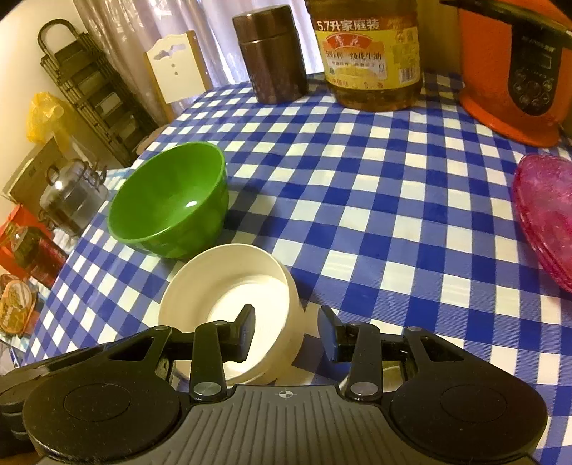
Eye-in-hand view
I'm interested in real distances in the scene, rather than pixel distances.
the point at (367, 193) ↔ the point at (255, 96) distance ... 360 millimetres.
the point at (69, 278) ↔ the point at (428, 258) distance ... 498 millimetres.
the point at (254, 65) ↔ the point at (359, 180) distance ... 322 millimetres.
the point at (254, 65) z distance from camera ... 418 millimetres.
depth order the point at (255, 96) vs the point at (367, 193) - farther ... The point at (255, 96).
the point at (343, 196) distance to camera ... 287 millimetres.
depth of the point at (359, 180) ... 296 millimetres.
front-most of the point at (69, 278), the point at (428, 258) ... The point at (428, 258).
